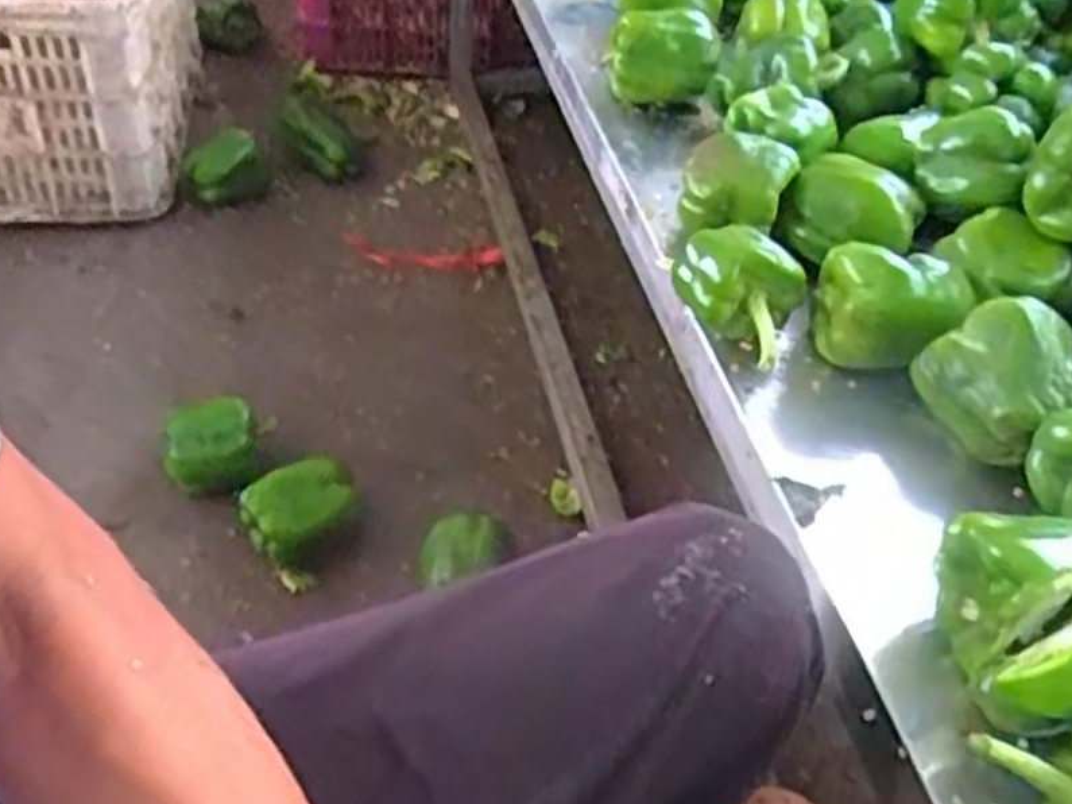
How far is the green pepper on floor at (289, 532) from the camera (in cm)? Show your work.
Edge pixels: (254, 548), (355, 483)
True size ≈ 10.4 cm
Size in the image = √((355 − 254)² + (548 − 483)²) = 120 px
Focal length ≈ 1060 px
Depth = focal length × true size ÷ size in the image = 1060 × 10.4 ÷ 120 = 91.9 cm
